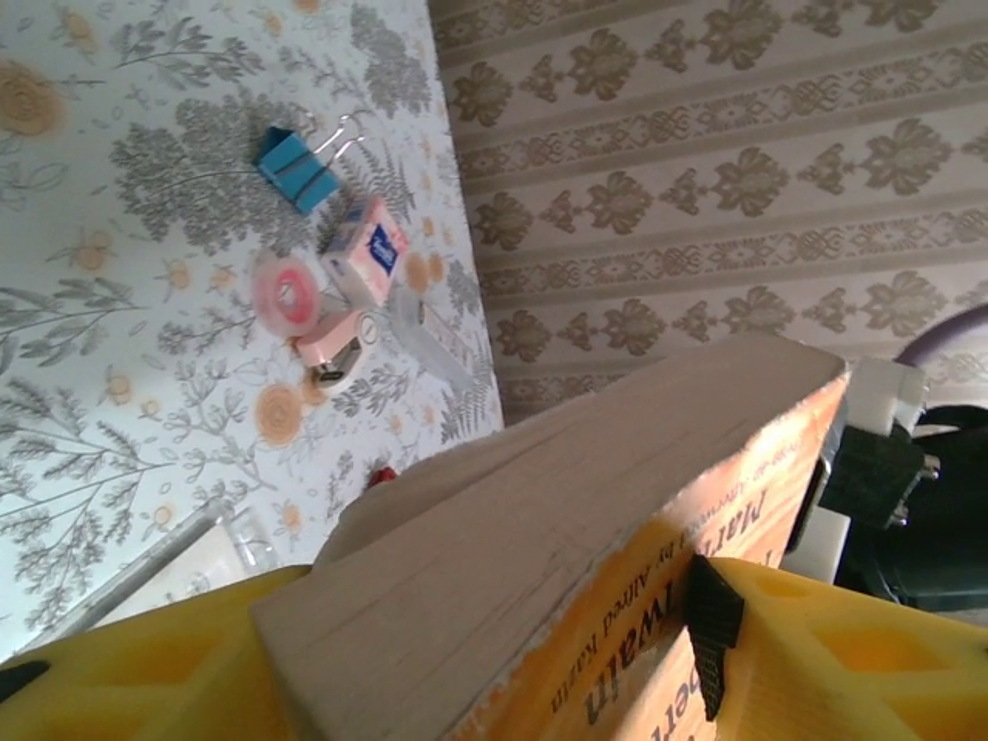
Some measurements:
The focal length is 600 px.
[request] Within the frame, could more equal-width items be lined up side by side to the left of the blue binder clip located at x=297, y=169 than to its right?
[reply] no
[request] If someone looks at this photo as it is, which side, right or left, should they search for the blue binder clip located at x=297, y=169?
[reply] left
